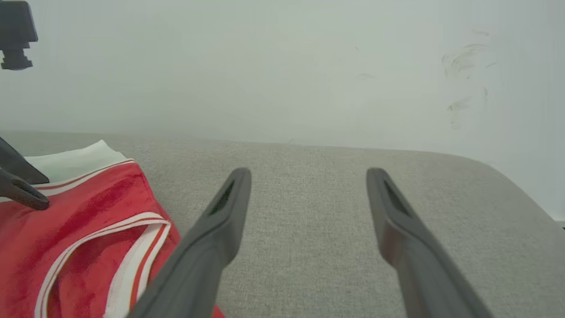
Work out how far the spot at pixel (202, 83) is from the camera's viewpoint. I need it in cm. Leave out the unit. 59.1
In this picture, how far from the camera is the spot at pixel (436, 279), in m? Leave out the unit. 0.063
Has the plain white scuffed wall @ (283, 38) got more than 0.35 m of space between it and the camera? Yes
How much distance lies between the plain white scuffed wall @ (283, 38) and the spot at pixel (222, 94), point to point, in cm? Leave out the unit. 16.5
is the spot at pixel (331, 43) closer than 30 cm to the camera No
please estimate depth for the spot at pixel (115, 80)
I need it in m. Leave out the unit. 0.601
